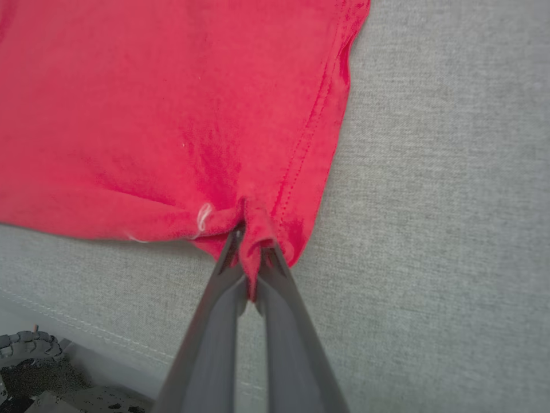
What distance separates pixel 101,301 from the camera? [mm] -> It's roughly 164 mm from the lens.
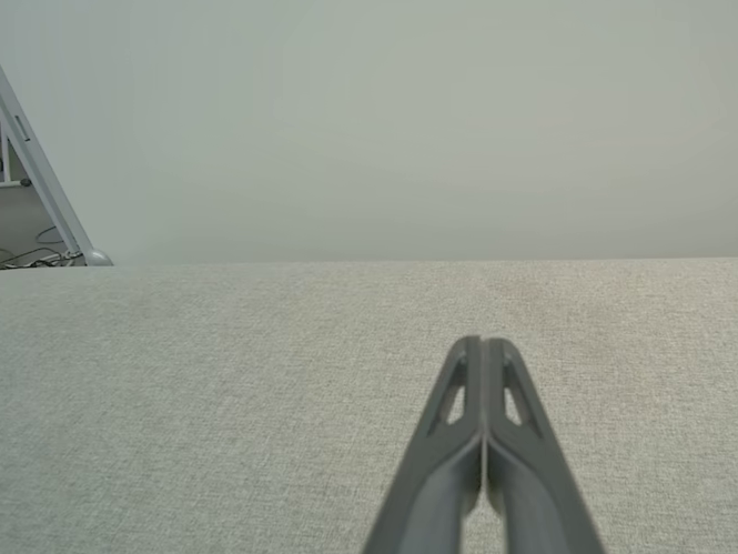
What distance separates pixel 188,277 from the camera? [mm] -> It's roughly 526 mm from the lens.
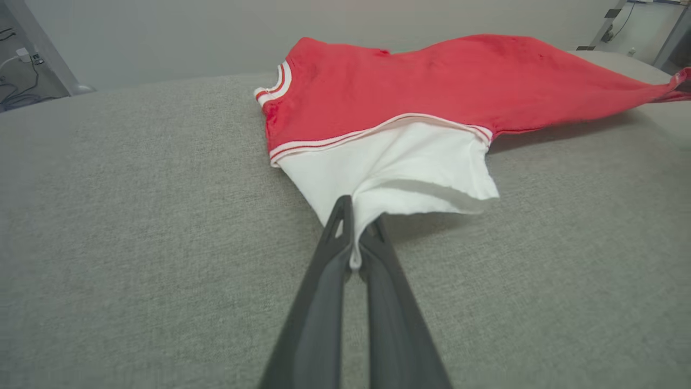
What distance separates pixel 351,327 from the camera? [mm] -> It's roughly 134 mm from the lens.
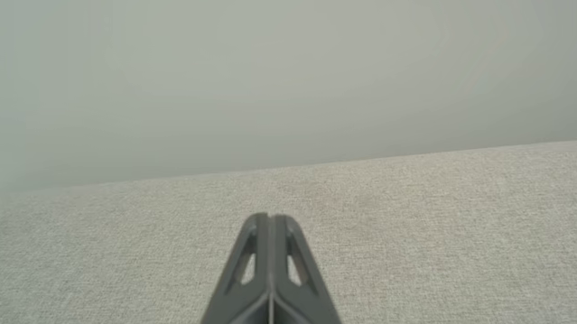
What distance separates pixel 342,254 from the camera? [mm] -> It's roughly 314 mm from the lens.
